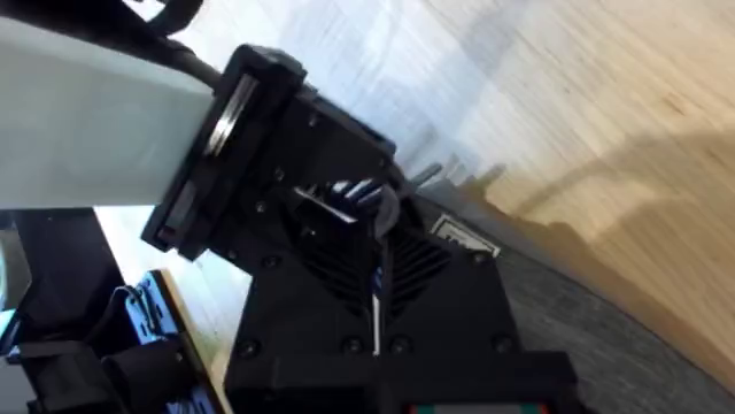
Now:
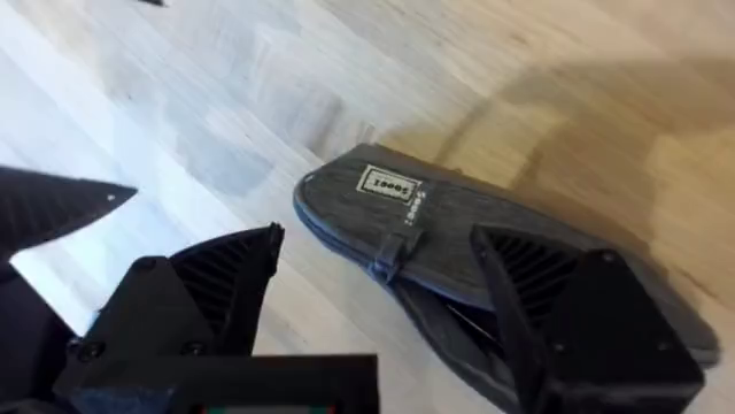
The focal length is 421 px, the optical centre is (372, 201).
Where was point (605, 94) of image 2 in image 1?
out of view
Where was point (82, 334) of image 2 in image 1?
[130, 290]
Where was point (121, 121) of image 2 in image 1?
hidden
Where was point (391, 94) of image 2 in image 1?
[494, 135]
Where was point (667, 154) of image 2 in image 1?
out of view
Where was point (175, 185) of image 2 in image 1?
hidden
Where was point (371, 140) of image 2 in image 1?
[458, 180]
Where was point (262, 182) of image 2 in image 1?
hidden
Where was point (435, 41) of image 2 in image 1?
[563, 87]
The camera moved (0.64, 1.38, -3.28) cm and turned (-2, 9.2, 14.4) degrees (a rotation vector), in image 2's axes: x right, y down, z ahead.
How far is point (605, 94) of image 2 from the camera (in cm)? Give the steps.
In image 1: out of view, so can't triangulate
Depth by eye: about 24.8 cm
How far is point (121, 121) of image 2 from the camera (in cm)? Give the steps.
In image 1: hidden, so can't triangulate
Depth by eye: about 39.8 cm
